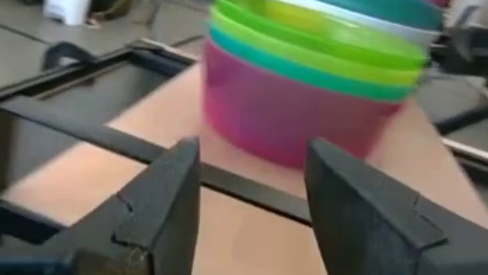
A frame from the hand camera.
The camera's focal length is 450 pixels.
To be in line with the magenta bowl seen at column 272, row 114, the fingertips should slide 1.8 centimeters to the right.
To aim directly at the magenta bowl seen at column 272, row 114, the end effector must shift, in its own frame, down.
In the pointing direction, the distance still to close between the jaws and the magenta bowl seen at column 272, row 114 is 10.1 centimeters.
